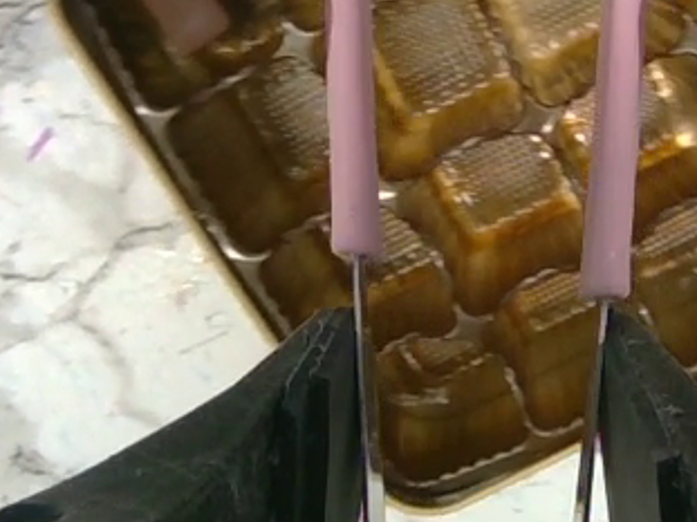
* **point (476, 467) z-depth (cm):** 28.1
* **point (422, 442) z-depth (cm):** 29.9
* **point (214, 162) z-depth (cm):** 26.5
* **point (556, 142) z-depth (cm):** 28.3
